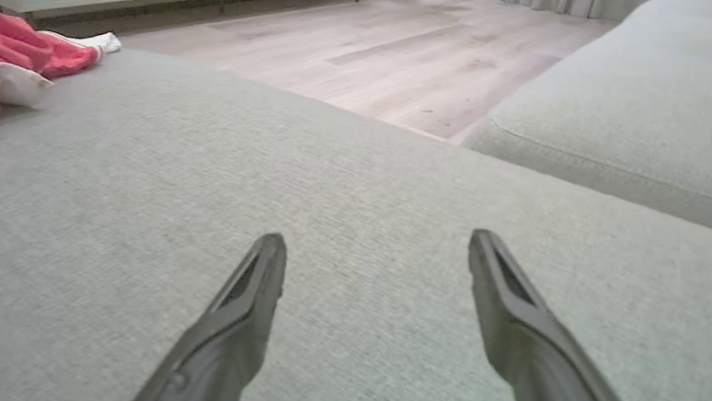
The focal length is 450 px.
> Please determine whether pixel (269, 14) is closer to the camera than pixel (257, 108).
No.
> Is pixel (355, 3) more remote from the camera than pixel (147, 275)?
Yes.
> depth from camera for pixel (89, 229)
I'd estimate 21.5cm.
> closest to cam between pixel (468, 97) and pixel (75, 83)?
I'd say pixel (75, 83).
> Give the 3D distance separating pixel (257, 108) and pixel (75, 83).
Looks like 16.2cm.
